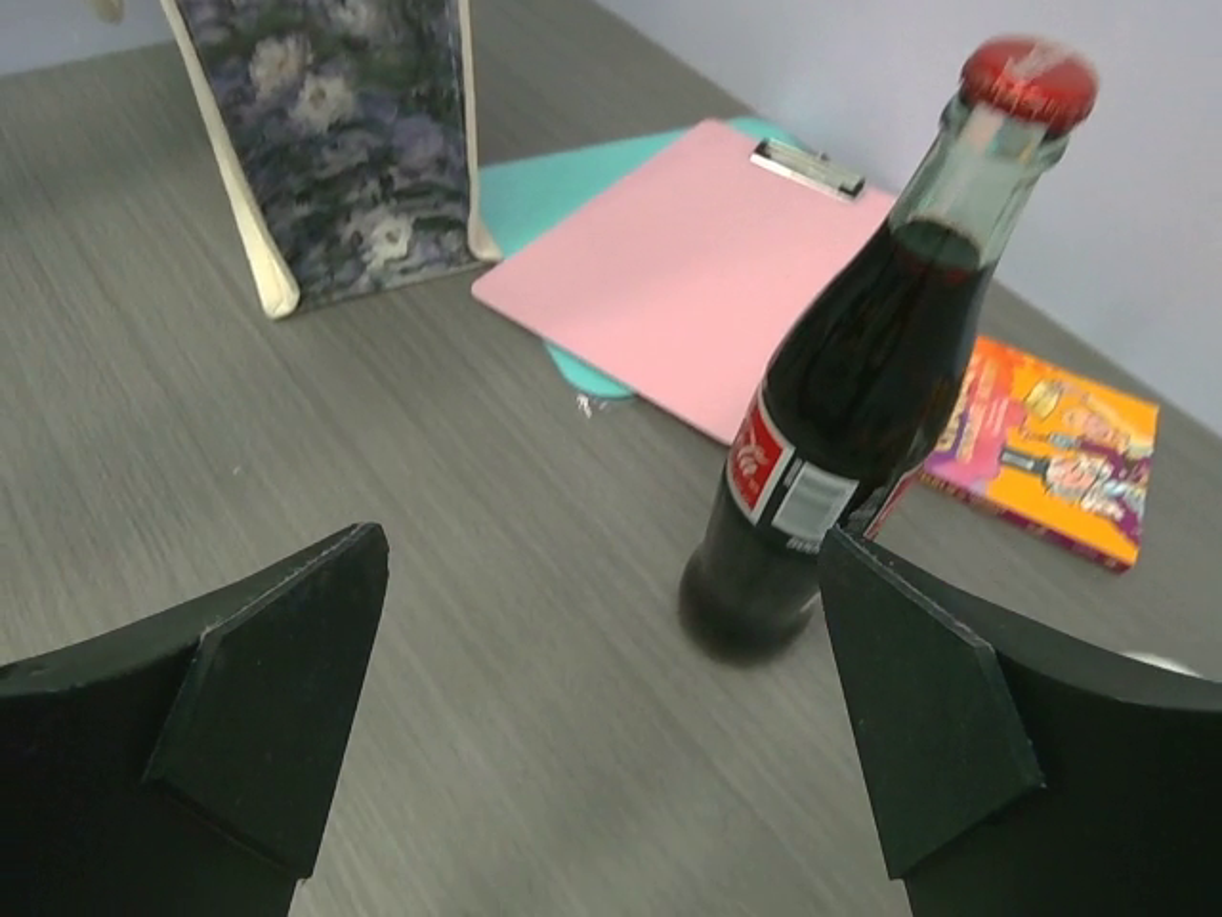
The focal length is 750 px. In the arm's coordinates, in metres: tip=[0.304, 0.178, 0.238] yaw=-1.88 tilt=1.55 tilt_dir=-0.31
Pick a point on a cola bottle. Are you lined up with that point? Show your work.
Cola bottle: pixel (850, 409)
Going straight down, the gripper lands at: (545, 819)
Gap right in the image: about 0.076 m
Gap up in the image: about 0.069 m
Image right, in the arm's axes = (cos(yaw), sin(yaw)) = (cos(-1.88), sin(-1.88)) = (-0.304, -0.953)
Image up, in the arm's axes = (-sin(yaw), cos(yaw)) = (0.953, -0.304)
Move = gap right * image right + gap up * image up = 0.076 * (-0.304, -0.953) + 0.069 * (0.953, -0.304) = (0.043, -0.093) m
Target = tip + move = (0.304, 0.178) + (0.043, -0.093) = (0.347, 0.085) m
Distance to move = sqrt(0.043^2 + (-0.093)^2) = 0.102 m
Lined up (within 0.02 m)? 0.102 >= 0.02, so no
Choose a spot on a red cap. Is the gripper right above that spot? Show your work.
Red cap: pixel (1033, 77)
Going straight down, the gripper lands at: (545, 819)
Gap right in the image: about 0.082 m
Gap up in the image: about 0.079 m
Image right, in the arm's axes = (cos(yaw), sin(yaw)) = (cos(-1.88), sin(-1.88)) = (-0.304, -0.953)
Image up, in the arm's axes = (-sin(yaw), cos(yaw)) = (0.953, -0.304)
Move = gap right * image right + gap up * image up = 0.082 * (-0.304, -0.953) + 0.079 * (0.953, -0.304) = (0.050, -0.102) m
Target = tip + move = (0.304, 0.178) + (0.050, -0.102) = (0.354, 0.076) m
Distance to move = sqrt(0.050^2 + (-0.102)^2) = 0.114 m
Lined up (within 0.02 m)? 0.114 >= 0.02, so no
